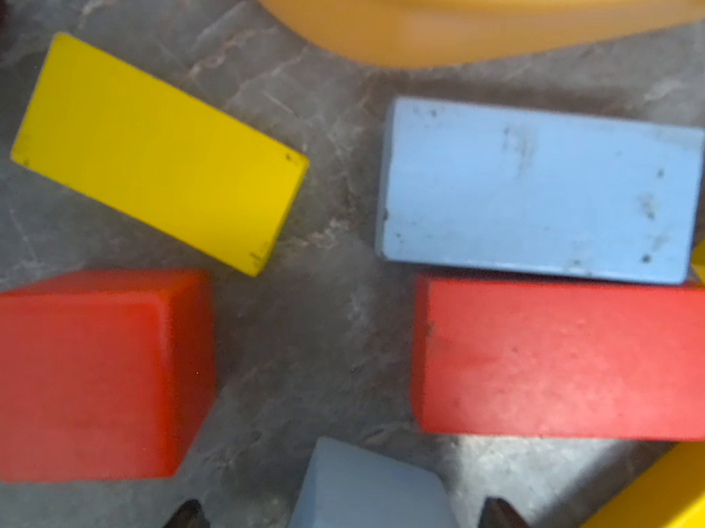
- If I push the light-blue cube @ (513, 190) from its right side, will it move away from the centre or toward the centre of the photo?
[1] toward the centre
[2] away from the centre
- 1
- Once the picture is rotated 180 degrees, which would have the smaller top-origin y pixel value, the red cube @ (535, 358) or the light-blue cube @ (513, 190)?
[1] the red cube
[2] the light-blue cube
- 1
